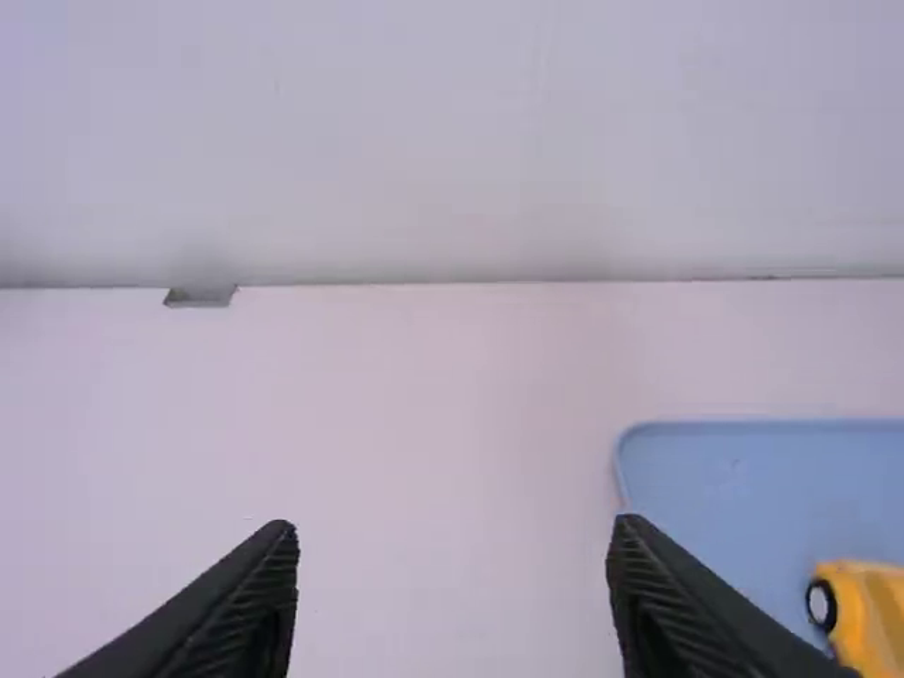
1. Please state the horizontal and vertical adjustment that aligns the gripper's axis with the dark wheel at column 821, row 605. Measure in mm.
right by 217 millimeters and down by 208 millimeters
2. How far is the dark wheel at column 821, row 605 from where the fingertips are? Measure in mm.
about 339 millimeters
